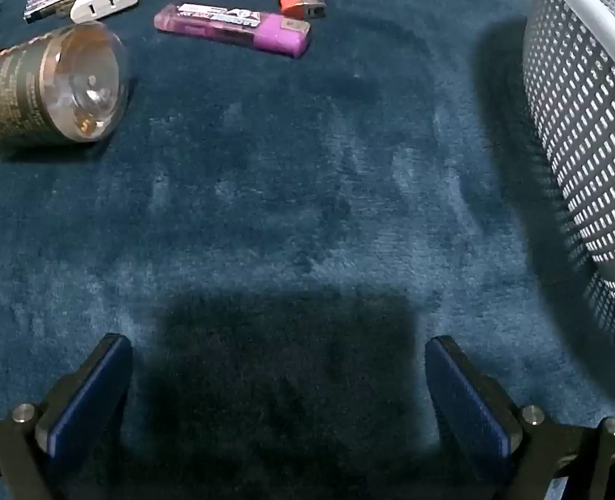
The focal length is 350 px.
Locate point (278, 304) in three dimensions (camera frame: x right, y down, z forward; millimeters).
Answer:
(-9, 18, 111)

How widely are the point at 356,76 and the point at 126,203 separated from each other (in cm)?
11.3

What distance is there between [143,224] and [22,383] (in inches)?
3.34

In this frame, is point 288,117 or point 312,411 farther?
point 288,117

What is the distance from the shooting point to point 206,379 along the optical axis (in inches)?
4.06

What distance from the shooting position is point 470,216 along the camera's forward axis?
123 millimetres

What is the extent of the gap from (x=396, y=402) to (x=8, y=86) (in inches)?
7.65

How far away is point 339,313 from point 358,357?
16mm

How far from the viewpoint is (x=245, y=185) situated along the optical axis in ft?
0.404

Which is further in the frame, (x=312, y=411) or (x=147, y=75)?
(x=147, y=75)

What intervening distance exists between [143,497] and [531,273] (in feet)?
0.549

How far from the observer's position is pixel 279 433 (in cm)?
10.0

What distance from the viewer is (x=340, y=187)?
0.408 feet

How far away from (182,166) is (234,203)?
27 millimetres

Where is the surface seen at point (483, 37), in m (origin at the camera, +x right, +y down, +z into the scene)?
(0.110, -0.126, 0.160)

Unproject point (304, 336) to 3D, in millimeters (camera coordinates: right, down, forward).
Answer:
(-1, 28, 109)

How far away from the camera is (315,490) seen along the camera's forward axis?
0.306ft

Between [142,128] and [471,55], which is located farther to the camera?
[471,55]

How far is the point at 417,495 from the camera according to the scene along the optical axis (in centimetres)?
9.3

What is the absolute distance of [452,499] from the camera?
92 millimetres

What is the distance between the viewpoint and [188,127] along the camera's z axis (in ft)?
0.427
